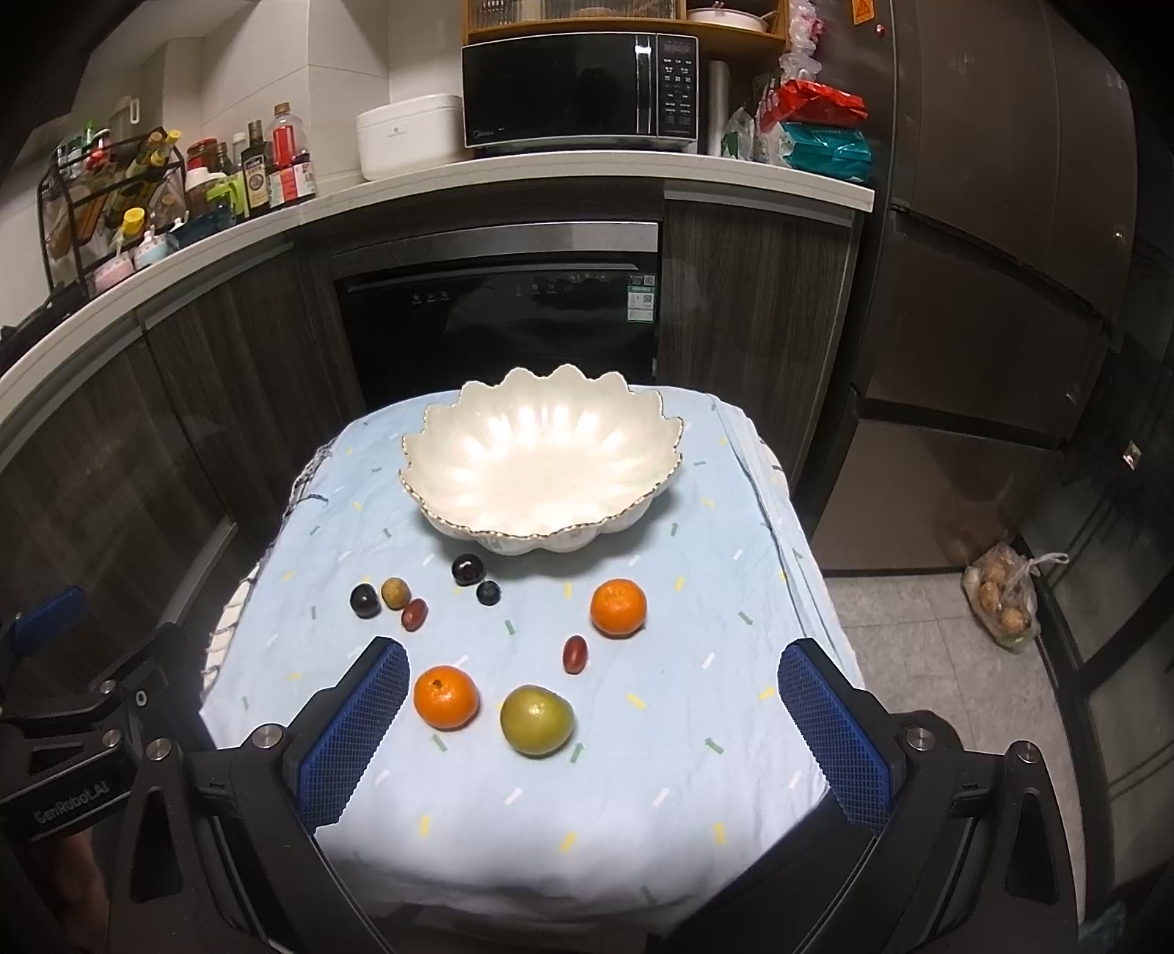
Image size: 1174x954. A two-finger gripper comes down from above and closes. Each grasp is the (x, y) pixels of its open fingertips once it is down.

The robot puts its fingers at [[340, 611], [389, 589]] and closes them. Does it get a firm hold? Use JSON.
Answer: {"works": false, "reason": "blocked"}

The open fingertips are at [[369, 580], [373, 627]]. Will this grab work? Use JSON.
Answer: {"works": true}

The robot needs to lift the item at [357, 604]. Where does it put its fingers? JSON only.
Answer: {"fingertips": [[360, 626], [372, 582]]}

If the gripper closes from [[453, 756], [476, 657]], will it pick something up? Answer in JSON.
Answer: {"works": true}

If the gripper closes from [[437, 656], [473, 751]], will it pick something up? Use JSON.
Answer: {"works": true}

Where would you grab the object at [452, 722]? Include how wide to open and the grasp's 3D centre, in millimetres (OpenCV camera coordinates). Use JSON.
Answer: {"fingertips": [[412, 729], [486, 676]], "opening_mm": 69, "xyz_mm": [-104, 141, 290]}

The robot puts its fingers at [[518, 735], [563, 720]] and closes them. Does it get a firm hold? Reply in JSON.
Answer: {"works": false, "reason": "too_narrow"}

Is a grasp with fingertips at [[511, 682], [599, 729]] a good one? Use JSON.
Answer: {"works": true}

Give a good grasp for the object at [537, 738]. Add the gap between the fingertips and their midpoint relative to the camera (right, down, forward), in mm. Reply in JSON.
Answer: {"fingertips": [[493, 744], [587, 710]], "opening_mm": 69, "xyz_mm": [-36, 149, 275]}

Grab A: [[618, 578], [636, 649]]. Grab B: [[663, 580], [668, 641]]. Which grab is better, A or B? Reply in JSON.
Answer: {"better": "A", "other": "misses"}

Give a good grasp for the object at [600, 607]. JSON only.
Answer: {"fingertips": [[577, 611], [657, 614]]}

